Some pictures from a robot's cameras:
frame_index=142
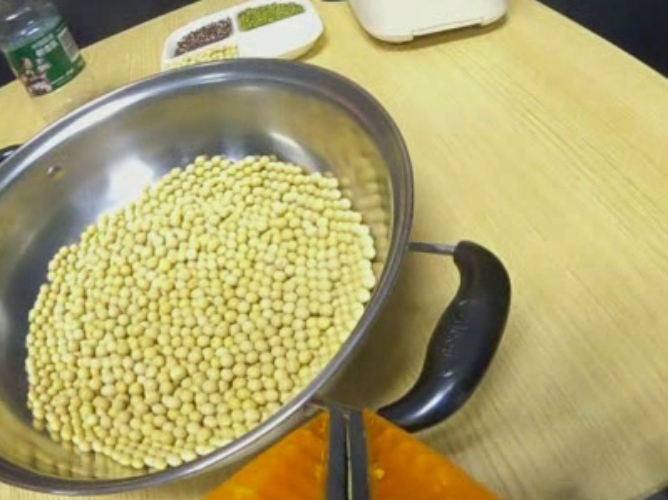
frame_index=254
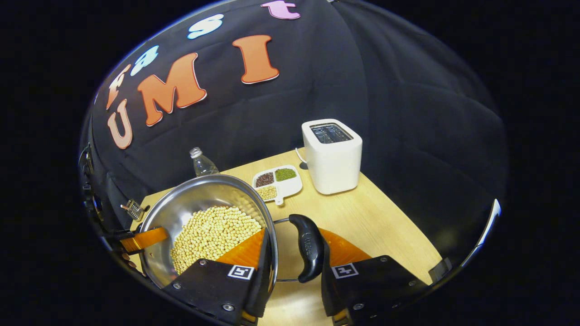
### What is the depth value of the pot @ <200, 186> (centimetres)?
Estimated at 21.4 cm.

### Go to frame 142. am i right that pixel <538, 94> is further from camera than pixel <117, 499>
yes

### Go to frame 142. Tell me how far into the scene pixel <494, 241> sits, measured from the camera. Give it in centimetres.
It's about 25.9 cm away.

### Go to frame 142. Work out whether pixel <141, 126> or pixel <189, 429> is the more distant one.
I'd go with pixel <141, 126>.

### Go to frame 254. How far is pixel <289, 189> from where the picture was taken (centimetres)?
Roughly 41.3 cm.

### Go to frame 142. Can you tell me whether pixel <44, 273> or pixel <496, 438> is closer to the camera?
Pixel <496, 438>, by the look of it.

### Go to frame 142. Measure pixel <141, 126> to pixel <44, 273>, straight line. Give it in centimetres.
Around 11.9 cm.

